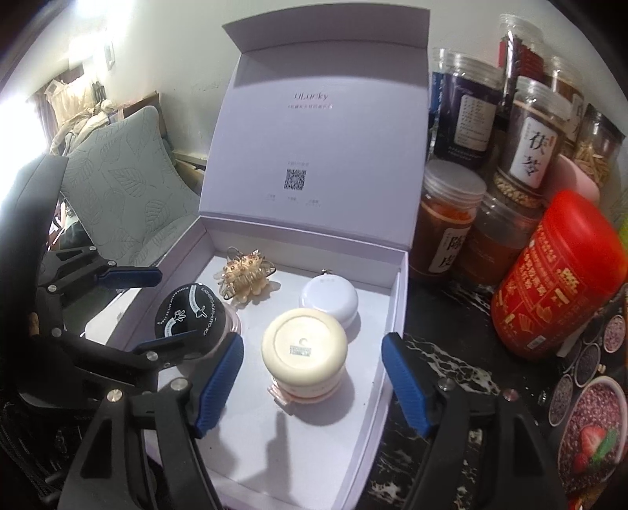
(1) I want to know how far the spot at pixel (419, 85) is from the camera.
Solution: 15.9 cm.
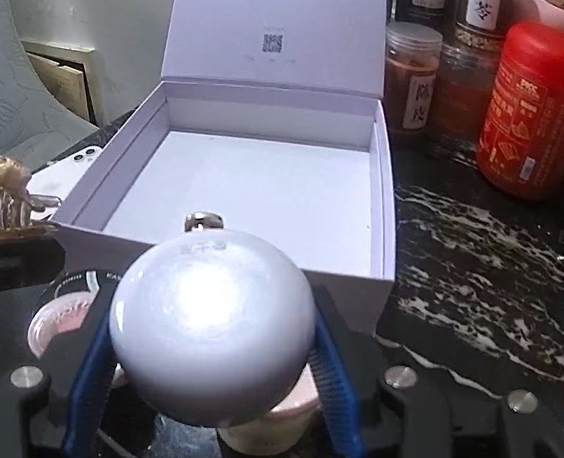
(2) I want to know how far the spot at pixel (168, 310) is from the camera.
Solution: 9.1 cm.
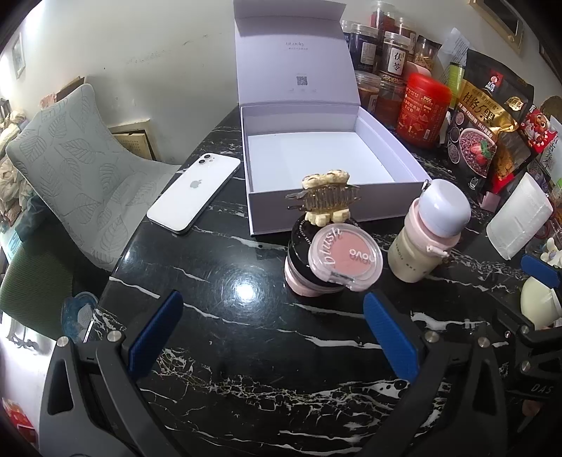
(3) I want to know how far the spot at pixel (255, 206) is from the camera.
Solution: 20.0 cm.
